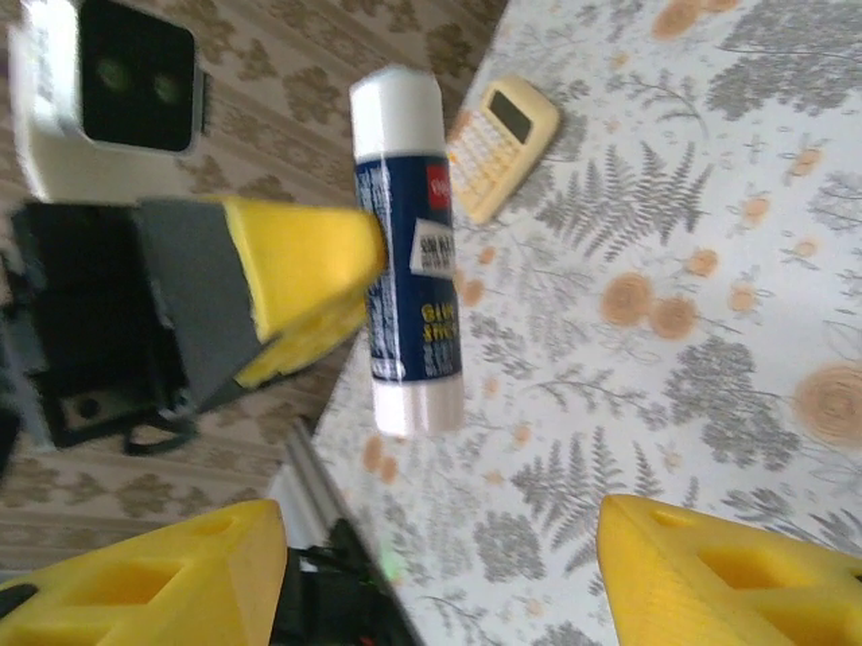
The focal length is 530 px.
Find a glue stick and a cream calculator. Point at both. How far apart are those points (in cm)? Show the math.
Glue stick: pixel (396, 106), depth: about 12.6 cm
Cream calculator: pixel (499, 140), depth: about 52.1 cm
Offset across the image: about 14.8 cm
Depth offset = 52.1 - 12.6 = 39.5 cm
Distance = sqrt(offset across the image^2 + depth offset^2) = sqrt(14.8^2 + 39.5^2) = 42.2 cm
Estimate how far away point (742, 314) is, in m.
0.307
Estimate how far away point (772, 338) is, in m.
0.291
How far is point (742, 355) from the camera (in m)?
0.300
